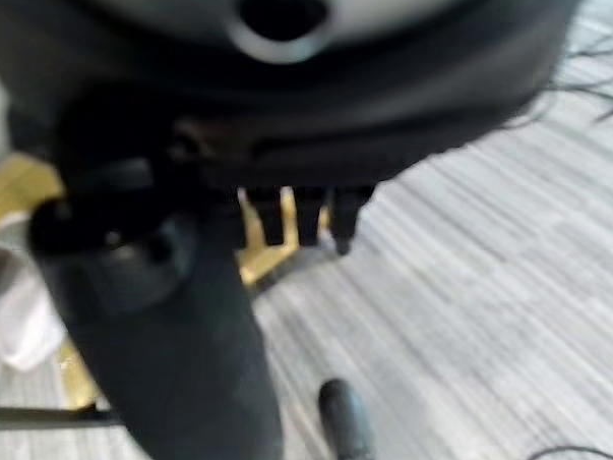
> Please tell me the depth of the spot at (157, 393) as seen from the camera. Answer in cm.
Looks like 7.2 cm.
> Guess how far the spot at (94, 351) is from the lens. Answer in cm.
Roughly 6.6 cm from the viewpoint.
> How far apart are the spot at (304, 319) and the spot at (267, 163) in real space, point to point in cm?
The distance is about 52.4 cm.
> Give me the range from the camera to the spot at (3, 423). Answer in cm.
Roughly 36.3 cm.
